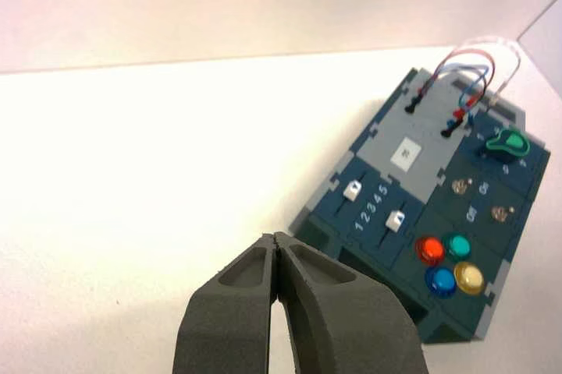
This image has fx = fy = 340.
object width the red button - 2.8 centimetres
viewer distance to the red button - 36.1 centimetres
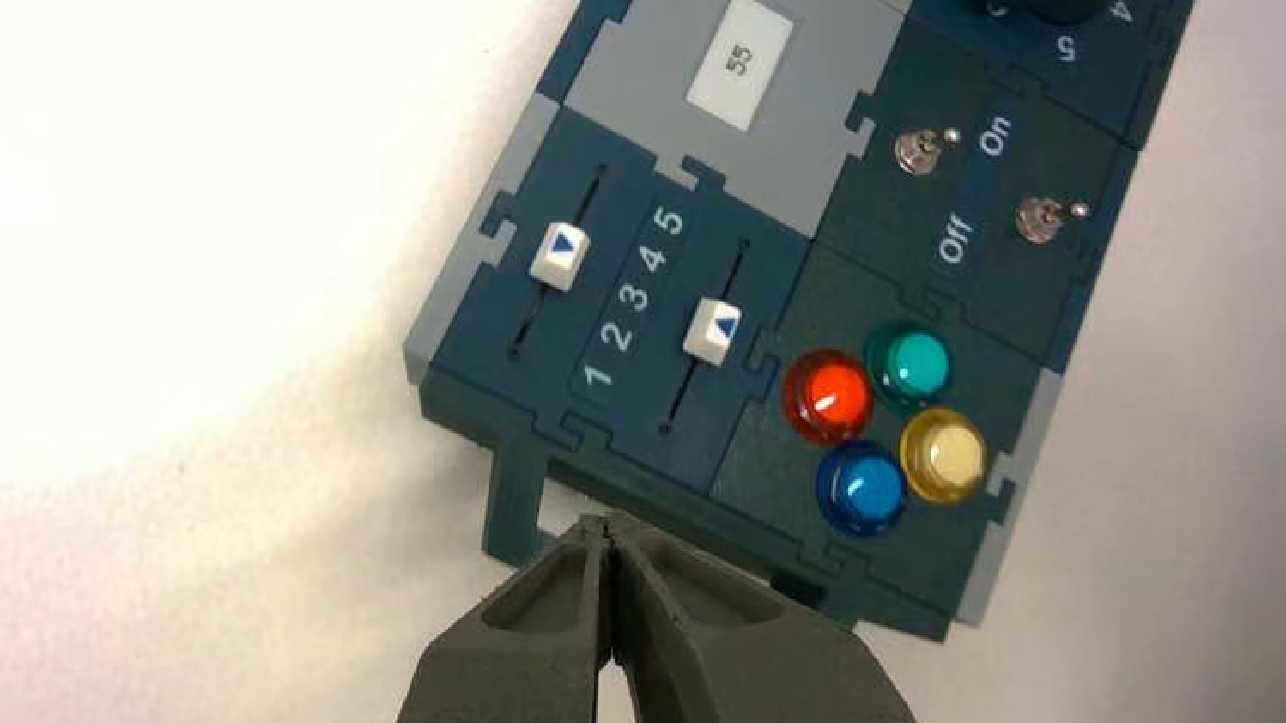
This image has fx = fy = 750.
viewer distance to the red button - 25.1 centimetres
